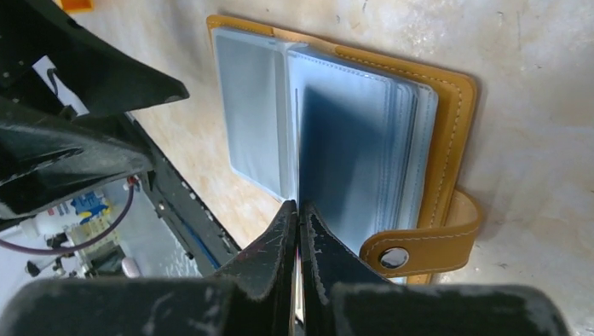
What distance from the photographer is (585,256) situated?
0.106 m

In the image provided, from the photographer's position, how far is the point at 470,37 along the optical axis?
109 mm

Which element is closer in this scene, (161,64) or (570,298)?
(570,298)

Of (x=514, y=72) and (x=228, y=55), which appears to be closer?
(x=514, y=72)

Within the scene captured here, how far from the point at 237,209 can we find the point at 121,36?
0.223 meters

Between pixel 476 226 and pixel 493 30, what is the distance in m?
0.060

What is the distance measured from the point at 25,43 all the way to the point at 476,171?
26.1 cm

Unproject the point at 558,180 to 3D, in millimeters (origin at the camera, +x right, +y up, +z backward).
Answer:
(76, -4, -104)

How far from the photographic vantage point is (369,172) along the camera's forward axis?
0.481ft

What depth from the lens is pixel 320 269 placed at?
0.080 meters

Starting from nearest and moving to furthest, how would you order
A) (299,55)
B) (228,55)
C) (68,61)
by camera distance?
(299,55)
(228,55)
(68,61)

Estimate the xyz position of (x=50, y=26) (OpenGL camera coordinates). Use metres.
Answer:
(-0.149, 0.086, -0.222)

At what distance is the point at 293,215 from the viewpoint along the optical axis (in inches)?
4.81

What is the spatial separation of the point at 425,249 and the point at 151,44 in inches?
11.46

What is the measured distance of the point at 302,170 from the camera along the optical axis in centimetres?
17.6

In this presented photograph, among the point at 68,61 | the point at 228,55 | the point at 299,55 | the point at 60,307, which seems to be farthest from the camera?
the point at 68,61

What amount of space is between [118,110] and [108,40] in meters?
0.203

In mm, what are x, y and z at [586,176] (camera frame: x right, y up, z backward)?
(80, -3, -98)

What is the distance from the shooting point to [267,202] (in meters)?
0.255

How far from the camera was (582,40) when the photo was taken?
0.088 metres

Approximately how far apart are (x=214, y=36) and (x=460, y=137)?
14.5 cm

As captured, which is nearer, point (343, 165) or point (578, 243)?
point (578, 243)

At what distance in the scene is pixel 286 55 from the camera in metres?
0.164
